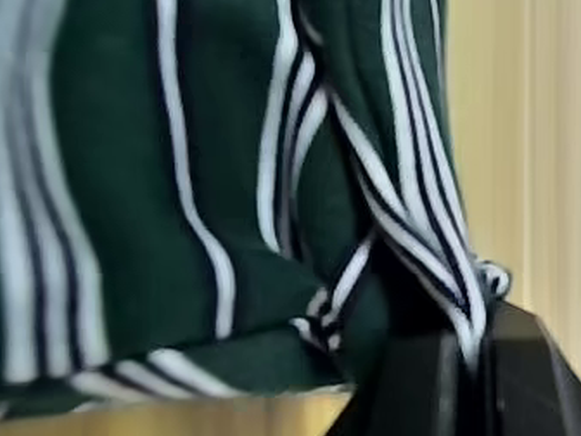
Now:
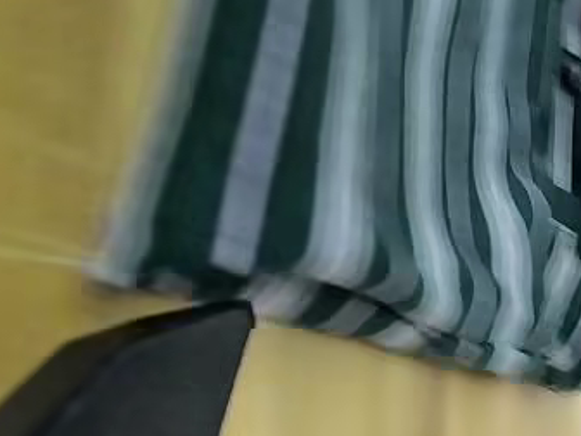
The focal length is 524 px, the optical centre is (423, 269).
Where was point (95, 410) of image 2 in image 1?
on the gripper
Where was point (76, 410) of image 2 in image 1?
on the gripper
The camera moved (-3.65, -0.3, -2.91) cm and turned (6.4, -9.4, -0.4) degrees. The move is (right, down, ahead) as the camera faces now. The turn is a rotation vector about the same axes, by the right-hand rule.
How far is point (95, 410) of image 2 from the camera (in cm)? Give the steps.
Match in image 1: it moves with the camera, so can't triangulate
Depth ≈ 5.7 cm
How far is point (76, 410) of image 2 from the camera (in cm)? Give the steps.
Match in image 1: it moves with the camera, so can't triangulate
Depth ≈ 5.4 cm
